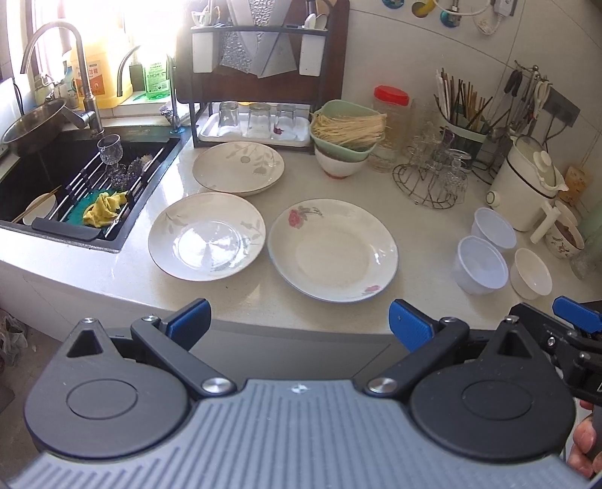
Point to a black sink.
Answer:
[49, 177]

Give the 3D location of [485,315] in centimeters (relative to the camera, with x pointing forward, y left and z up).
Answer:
(42.0, -33.3, -14.5)

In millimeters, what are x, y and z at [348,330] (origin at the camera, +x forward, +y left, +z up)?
(386, -65, -136)

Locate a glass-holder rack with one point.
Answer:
(433, 181)

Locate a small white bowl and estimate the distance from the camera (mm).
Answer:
[531,273], 483 mm

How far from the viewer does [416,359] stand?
7.0 centimetres

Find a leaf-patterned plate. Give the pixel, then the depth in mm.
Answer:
(206, 236), 469 mm

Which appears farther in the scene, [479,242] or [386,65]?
[386,65]

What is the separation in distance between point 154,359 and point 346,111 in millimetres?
621

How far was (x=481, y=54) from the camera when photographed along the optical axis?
0.54 m

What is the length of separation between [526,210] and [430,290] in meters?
0.39

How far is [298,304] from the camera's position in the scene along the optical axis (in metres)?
0.41

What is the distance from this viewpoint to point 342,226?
19.88 inches

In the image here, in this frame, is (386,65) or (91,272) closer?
(91,272)

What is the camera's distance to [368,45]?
58.1cm

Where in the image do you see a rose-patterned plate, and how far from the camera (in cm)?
(333, 250), 47.4 cm

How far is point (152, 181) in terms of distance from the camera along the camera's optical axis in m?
0.55

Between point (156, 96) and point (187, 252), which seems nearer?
point (187, 252)

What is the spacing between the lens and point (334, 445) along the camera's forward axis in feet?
0.14

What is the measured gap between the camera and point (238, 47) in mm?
491

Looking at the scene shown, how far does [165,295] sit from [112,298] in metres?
0.10

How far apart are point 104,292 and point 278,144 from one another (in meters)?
0.50
